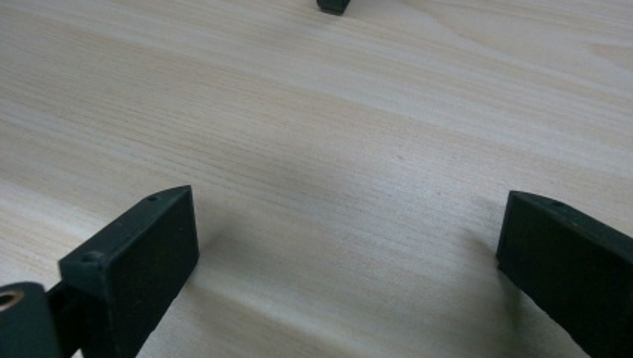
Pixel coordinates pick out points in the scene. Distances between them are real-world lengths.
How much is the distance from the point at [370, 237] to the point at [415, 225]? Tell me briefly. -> About 1.5 centimetres, straight-line.
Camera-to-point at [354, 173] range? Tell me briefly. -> The depth is 11.2 centimetres.
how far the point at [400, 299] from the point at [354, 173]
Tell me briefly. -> Estimated: 4.3 centimetres.
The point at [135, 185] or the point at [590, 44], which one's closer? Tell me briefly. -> Closer: the point at [135, 185]
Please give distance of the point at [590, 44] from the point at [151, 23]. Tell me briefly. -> The distance is about 19.7 centimetres.
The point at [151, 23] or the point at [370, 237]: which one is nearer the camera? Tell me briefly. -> It's the point at [370, 237].
